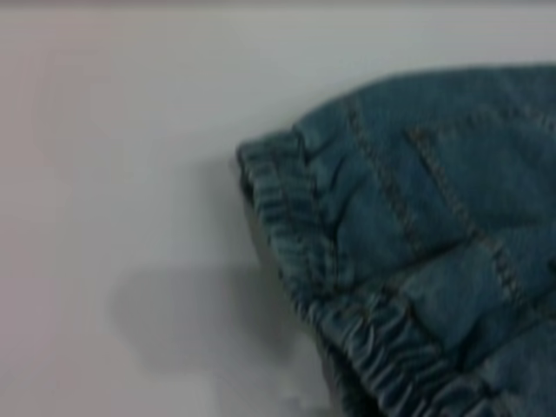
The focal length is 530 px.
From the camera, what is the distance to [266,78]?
369 mm

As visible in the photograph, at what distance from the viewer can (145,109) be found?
13.24 inches

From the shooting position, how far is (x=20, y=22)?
36.2cm

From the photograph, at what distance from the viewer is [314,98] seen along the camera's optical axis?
366 millimetres

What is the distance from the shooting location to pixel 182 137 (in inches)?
12.94

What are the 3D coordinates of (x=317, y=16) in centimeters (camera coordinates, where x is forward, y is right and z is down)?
(41.4, 3.5, -15.2)

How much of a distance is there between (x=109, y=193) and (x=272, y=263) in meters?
0.10

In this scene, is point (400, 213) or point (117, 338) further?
point (400, 213)

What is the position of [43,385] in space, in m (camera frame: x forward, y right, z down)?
(0.238, -0.102, 0.077)

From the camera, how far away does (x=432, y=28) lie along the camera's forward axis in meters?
0.43

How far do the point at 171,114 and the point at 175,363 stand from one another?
16.0 centimetres

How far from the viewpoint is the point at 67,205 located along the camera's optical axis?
0.29 meters

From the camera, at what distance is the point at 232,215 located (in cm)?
30.4

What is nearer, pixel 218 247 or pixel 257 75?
pixel 218 247

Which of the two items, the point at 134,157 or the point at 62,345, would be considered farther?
the point at 134,157

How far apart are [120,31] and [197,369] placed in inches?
9.59

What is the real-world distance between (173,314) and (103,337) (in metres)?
0.03

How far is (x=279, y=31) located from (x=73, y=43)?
146mm

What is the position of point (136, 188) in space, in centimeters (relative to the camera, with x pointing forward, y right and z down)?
(30.3, -7.8, -1.3)

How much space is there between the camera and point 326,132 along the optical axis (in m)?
0.34

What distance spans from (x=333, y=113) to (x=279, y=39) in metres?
0.08
